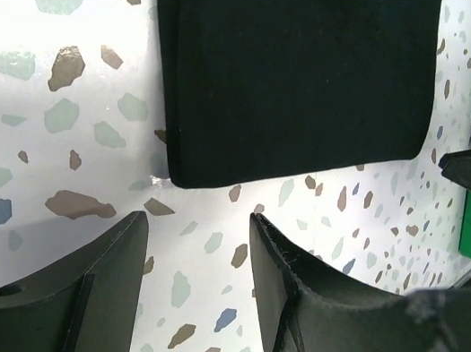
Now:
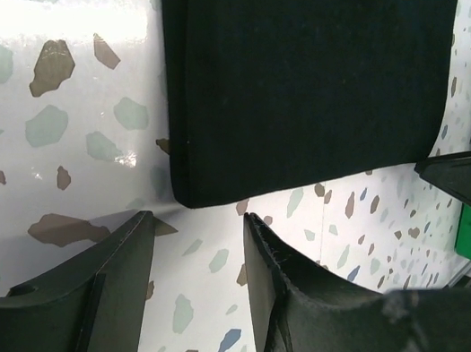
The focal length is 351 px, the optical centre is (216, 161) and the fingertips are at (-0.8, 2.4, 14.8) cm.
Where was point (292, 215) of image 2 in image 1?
[284, 204]
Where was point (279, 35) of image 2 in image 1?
[262, 39]
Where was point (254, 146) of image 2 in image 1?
[242, 138]
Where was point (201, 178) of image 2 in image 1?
[192, 165]
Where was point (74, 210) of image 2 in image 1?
[83, 188]
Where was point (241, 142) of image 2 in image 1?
[230, 134]
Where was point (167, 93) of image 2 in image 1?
[163, 90]
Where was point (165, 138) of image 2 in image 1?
[162, 129]
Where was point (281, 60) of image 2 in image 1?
[264, 61]
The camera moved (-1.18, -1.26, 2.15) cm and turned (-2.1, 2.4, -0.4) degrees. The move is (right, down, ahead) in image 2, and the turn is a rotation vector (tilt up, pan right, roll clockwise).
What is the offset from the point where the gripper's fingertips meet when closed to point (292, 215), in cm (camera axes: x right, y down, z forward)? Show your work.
In image 1: (284, 204)
Lens distortion: small
Without the rotation = (284, 204) rotated by (2.1, -2.4, 0.4) degrees = (268, 191)
Shift in x = 268 − 292 = -24 px
Pixels from centre = 268 − 216 = 52 px
Depth = (focal length × move right − pixels from centre × move ahead) / shift = (351 × (-1.18) − 52 × 2.15) / (-24) = (-414.18 − 111.8) / (-24) = -525.98 / (-24) = 21.9 cm
Right of the camera = (x − centre x) × depth / focal length = (292 − 216) × 21.9 / 351 = 4.7 cm
Down from the camera = (y − centre y) × depth / focal length = (215 − 161) × 21.9 / 351 = 3.4 cm
Offset = (right, down, depth) − fingertips = (4.7, 3.4, 21.9) − (-0.8, 2.4, 14.8) = (5.5, 1.0, 7.1) cm
Between the fingers? no
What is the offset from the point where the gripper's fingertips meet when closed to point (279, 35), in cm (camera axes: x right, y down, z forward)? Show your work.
In image 1: (262, 39)
Lens distortion: small
Without the rotation = (262, 39) rotated by (2.1, -2.4, 0.4) degrees = (249, 25)
Shift in x = 249 − 279 = -30 px
Pixels from centre = 249 − 216 = 33 px
Depth = (focal length × move right − pixels from centre × move ahead) / shift = (351 × (-1.18) − 33 × 2.15) / (-30) = (-414.18 − 70.95) / (-30) = -485.13 / (-30) = 16.2 cm
Right of the camera = (x − centre x) × depth / focal length = (279 − 216) × 16.2 / 351 = 2.9 cm
Down from the camera = (y − centre y) × depth / focal length = (35 − 161) × 16.2 / 351 = -5.8 cm
Offset = (right, down, depth) − fingertips = (2.9, -5.8, 16.2) − (-0.8, 2.4, 14.8) = (3.7, -8.2, 1.4) cm
Between the fingers? no
